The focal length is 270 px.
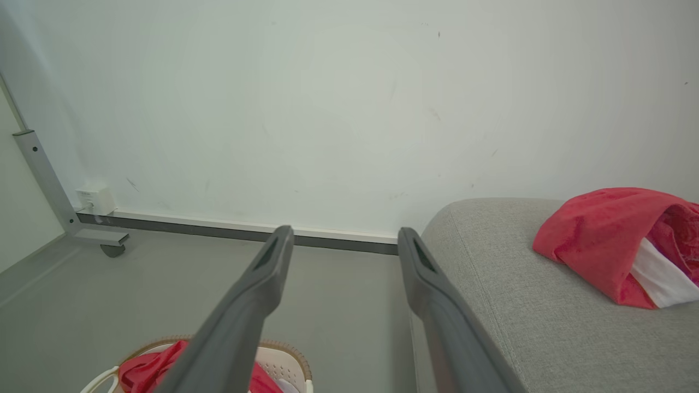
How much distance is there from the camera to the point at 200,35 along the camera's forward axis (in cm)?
60.7

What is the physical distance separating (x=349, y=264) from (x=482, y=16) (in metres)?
0.680

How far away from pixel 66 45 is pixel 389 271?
106.7 cm

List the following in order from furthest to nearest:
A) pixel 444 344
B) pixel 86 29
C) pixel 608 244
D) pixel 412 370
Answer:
pixel 86 29
pixel 412 370
pixel 608 244
pixel 444 344

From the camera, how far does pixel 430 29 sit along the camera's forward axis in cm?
54.8

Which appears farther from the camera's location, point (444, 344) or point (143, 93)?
point (143, 93)

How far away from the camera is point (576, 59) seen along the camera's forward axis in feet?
1.757

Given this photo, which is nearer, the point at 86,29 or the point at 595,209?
the point at 595,209

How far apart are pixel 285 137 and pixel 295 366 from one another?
53.7 centimetres

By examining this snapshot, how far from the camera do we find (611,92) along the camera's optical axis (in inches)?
21.87

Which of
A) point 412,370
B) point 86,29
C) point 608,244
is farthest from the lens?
point 86,29

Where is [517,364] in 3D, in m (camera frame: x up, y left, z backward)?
(-0.132, -0.152, -0.234)

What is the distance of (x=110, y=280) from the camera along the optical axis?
728 millimetres

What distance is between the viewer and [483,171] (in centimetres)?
68.6

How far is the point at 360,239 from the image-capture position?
830mm

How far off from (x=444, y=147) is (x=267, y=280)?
66.7 cm

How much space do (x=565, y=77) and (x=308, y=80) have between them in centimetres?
56.8

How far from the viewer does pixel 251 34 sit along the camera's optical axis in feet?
1.952

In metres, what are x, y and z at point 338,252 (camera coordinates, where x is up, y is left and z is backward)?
(-0.114, 0.033, -0.866)

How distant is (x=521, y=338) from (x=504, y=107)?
0.545 meters

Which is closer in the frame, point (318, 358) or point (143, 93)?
point (318, 358)

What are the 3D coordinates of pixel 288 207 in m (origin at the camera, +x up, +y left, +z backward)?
(0.032, 0.184, -0.817)

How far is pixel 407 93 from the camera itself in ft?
2.022
